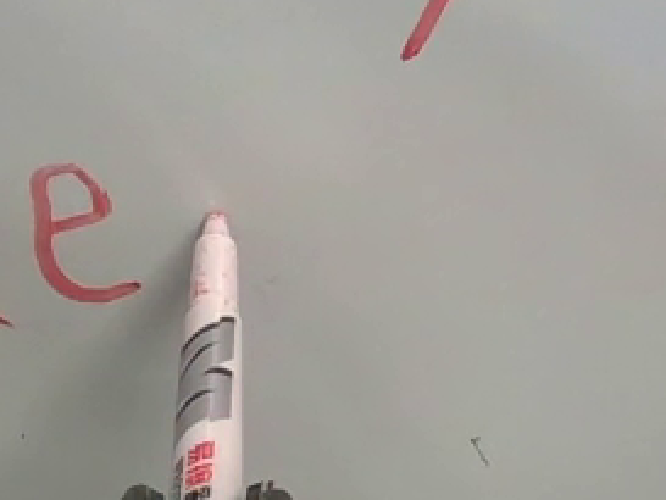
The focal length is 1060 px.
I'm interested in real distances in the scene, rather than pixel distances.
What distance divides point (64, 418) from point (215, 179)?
0.061 m

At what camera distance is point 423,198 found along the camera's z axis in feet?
0.685

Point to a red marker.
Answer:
(208,403)

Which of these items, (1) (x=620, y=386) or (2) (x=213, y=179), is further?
(1) (x=620, y=386)

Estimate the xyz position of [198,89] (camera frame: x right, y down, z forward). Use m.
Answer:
(-0.024, -0.027, 0.188)

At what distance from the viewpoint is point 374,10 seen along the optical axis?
188mm

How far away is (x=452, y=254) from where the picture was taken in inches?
8.53

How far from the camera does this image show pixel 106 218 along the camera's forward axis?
19.6 cm

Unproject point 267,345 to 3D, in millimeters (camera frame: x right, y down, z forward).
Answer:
(-14, 20, 218)

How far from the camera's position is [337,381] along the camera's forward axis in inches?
8.90

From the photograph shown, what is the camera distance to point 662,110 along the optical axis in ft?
0.694

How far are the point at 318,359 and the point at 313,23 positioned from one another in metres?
0.071

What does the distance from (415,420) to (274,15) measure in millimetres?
98

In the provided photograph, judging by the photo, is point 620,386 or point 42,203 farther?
point 620,386

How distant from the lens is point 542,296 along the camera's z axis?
0.746ft

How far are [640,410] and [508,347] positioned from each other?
0.042 m

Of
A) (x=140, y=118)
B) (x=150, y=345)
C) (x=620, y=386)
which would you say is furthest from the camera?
(x=620, y=386)

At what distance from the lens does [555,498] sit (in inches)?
10.22
